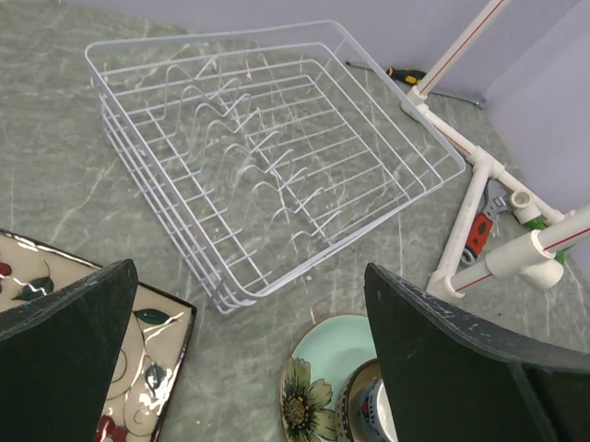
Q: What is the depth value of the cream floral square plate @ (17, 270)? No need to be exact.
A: Around 32 centimetres.
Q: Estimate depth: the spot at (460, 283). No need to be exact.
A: Estimated at 51 centimetres.
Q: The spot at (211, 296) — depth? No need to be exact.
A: Estimated at 42 centimetres.
